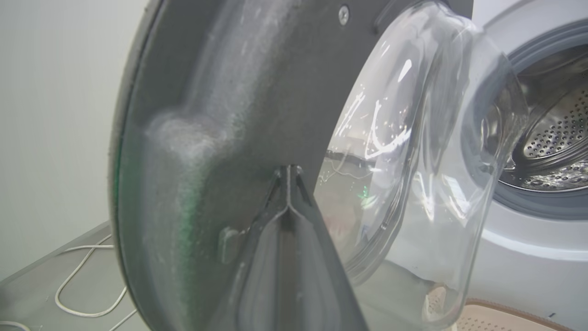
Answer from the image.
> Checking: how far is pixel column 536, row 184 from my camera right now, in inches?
~16.4 inches
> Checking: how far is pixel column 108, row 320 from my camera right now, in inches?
~21.4 inches
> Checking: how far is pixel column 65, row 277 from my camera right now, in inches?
~25.7 inches
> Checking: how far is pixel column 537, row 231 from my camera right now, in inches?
~16.7 inches
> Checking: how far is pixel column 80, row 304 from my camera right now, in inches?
~22.9 inches
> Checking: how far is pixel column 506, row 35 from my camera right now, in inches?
~13.3 inches
